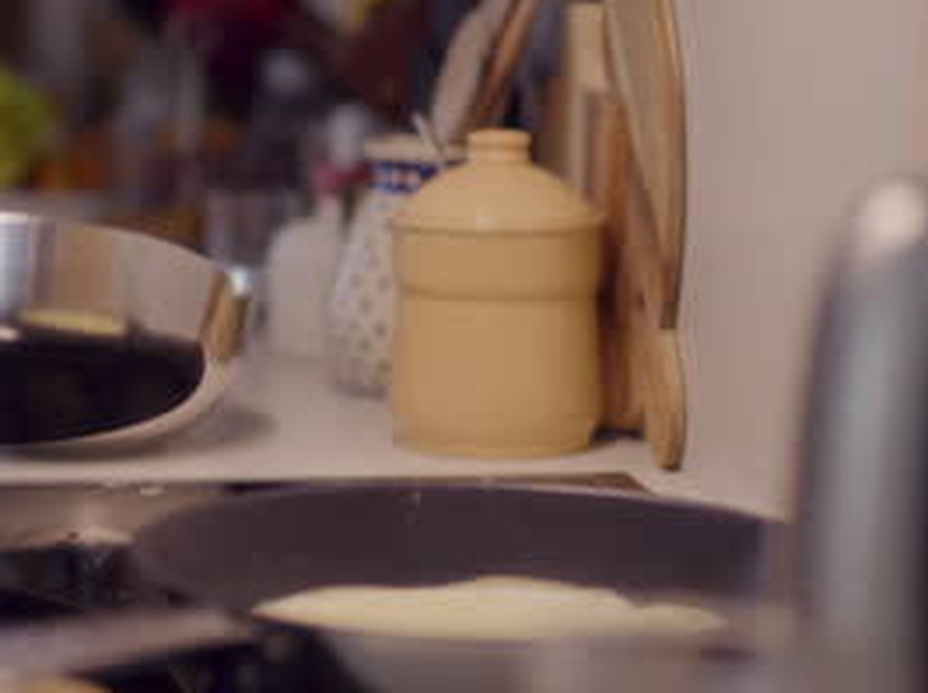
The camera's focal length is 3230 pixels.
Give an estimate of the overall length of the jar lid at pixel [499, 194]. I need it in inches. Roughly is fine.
I make the jar lid at pixel [499, 194] about 4 inches.
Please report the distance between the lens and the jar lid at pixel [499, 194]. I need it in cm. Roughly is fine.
Maybe 179 centimeters.
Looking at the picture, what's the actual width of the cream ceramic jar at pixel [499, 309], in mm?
Looks like 109 millimeters.
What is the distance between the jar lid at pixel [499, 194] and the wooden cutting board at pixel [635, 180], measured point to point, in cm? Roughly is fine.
Around 11 centimeters.
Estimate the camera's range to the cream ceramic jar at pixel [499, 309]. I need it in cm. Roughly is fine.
Close to 179 centimeters.
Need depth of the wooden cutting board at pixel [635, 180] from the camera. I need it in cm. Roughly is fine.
Somewhere near 185 centimeters.
